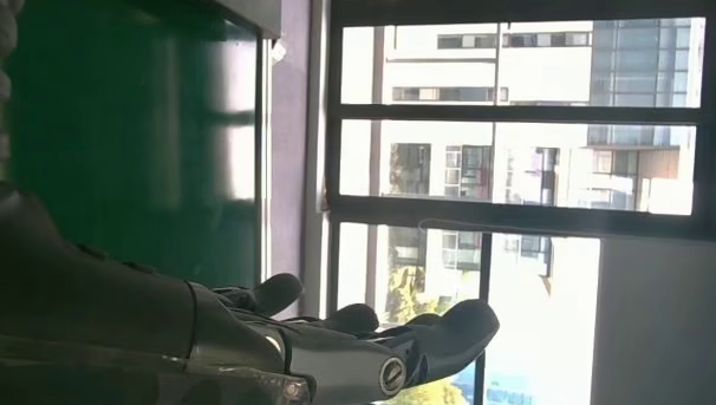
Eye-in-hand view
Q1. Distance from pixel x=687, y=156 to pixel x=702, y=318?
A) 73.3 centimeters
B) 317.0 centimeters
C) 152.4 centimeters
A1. A

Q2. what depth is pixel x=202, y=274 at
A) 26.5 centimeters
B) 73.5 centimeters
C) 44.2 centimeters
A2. B

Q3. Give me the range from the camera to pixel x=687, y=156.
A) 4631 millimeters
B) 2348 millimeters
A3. B

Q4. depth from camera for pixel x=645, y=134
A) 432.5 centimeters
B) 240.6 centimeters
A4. B

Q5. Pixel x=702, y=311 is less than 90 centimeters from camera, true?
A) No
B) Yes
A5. A

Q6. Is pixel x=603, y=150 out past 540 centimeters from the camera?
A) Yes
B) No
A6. B

